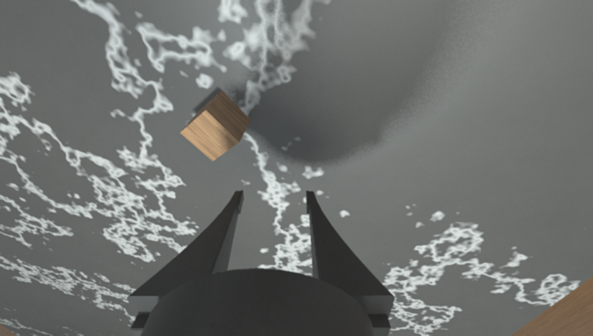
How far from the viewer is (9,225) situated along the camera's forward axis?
0.393m

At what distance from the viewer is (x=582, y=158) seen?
0.673 ft

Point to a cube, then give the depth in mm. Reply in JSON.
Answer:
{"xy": [217, 127], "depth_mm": 197}

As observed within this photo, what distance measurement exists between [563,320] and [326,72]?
86.90 inches

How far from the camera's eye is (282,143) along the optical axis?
0.773 feet

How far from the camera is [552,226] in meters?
0.250

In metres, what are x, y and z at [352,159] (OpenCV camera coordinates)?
(0.047, -0.007, 0.236)

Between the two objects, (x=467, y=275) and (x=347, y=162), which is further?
(x=467, y=275)

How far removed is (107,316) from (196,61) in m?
0.607

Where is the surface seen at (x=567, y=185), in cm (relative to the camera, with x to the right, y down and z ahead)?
(21.0, 1.3, 22.1)

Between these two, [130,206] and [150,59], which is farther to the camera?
[130,206]

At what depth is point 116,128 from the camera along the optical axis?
0.252 metres

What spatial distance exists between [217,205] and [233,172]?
54mm

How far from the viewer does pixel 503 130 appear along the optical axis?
0.658 feet

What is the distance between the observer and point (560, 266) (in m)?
0.280

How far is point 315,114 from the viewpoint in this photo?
21.5cm

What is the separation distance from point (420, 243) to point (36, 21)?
37.0 cm
